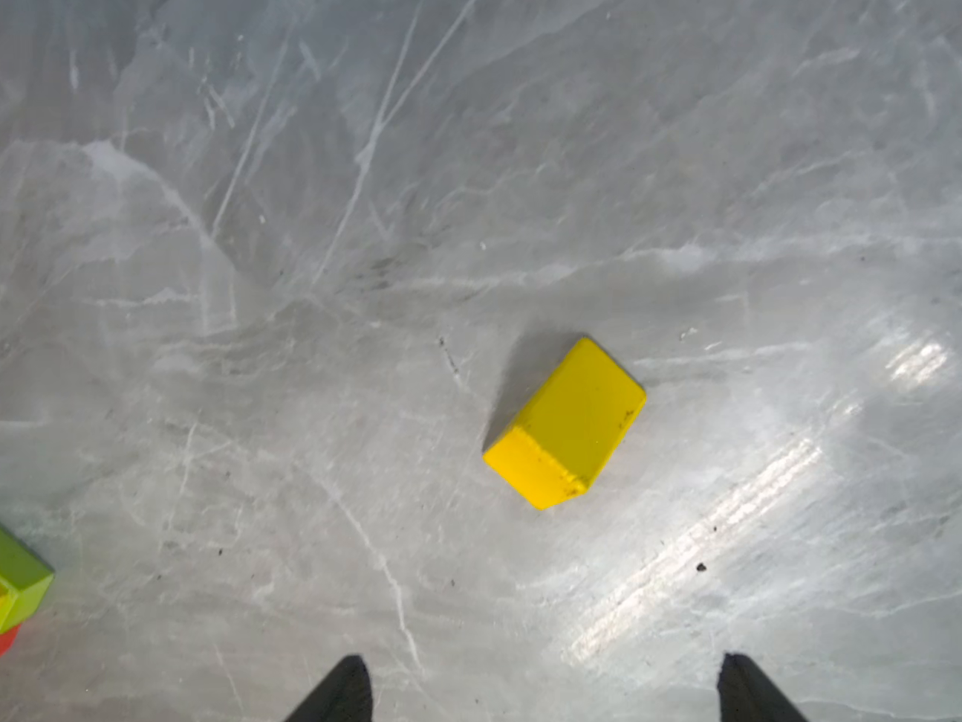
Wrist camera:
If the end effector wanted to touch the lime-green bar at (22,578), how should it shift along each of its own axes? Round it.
left: 22 cm; down: 8 cm; forward: 10 cm
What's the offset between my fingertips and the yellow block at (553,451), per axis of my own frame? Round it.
right: 0 cm; up: 1 cm; forward: 6 cm
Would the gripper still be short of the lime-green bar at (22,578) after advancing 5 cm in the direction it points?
yes
